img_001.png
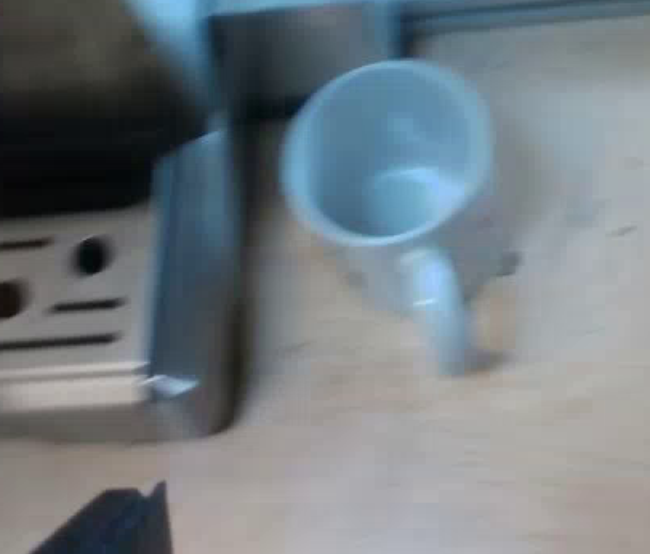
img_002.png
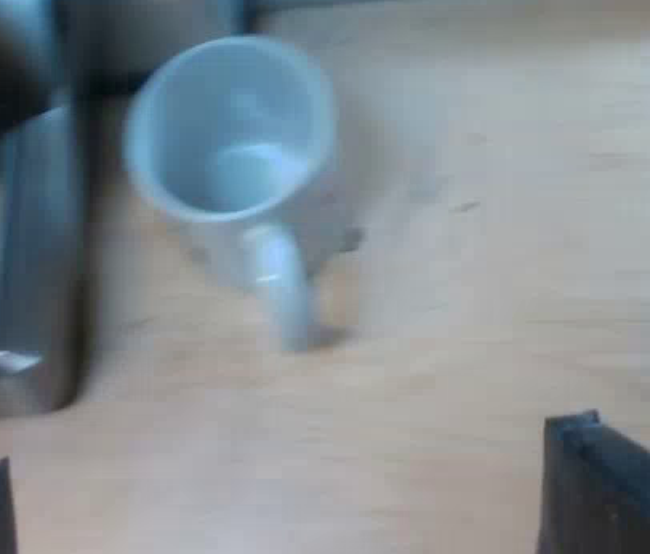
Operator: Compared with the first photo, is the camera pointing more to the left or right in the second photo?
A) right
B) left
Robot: A
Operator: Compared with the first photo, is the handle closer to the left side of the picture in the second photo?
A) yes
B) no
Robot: A
